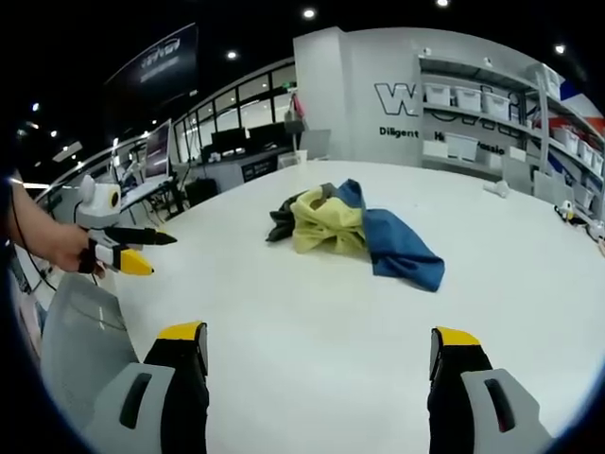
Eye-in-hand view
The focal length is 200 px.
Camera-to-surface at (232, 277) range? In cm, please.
29.6
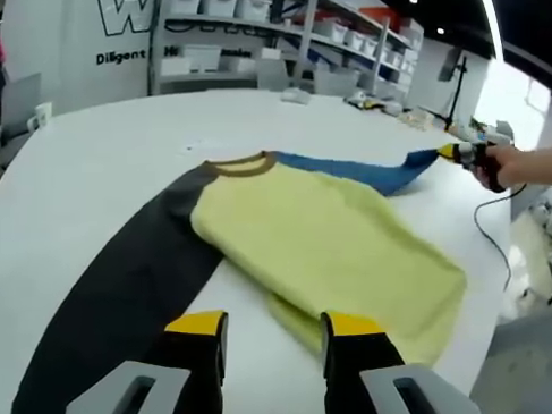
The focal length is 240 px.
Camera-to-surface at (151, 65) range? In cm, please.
189.0
